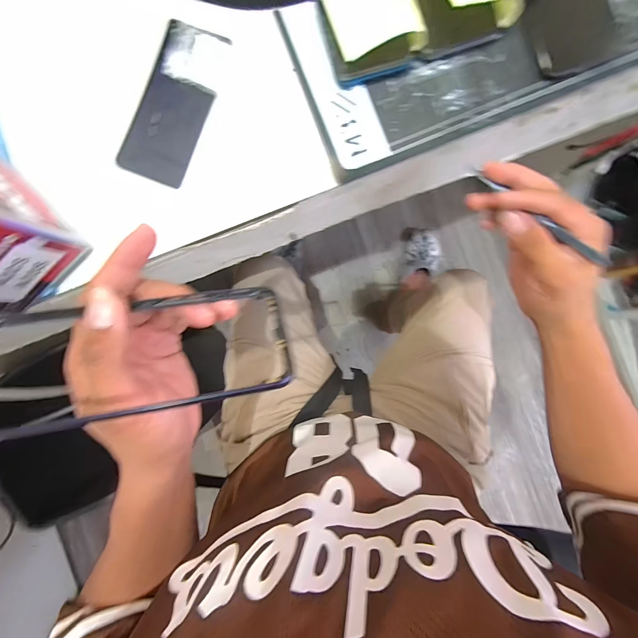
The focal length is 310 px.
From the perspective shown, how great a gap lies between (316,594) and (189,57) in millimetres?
427

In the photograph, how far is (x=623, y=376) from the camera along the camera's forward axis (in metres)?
1.062

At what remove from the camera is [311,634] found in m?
0.153

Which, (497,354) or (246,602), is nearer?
(246,602)

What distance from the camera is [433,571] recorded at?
0.606 ft

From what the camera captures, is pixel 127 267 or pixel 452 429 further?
pixel 452 429

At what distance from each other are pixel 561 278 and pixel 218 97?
34.2cm

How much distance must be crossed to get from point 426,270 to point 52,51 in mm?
905

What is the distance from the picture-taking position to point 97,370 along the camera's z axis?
166 millimetres

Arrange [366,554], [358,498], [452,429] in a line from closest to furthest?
[366,554], [358,498], [452,429]

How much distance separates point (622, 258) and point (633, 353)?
328mm

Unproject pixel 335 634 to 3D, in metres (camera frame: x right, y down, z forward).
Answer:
(0.008, 0.156, 0.155)

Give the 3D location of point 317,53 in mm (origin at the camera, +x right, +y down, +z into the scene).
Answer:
(-1, -245, 289)

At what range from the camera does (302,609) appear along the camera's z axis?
6.47 inches

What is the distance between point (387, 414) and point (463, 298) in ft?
0.768

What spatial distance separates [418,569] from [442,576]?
13 mm

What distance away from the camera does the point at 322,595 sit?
6.84 inches

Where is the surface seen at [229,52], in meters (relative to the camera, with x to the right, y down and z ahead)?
(-0.083, -0.249, 0.293)

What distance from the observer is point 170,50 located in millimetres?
286

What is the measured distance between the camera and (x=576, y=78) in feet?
0.920

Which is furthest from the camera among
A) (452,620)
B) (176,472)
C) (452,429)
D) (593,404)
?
(452,429)

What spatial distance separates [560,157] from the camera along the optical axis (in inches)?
26.01

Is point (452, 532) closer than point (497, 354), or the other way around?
point (452, 532)
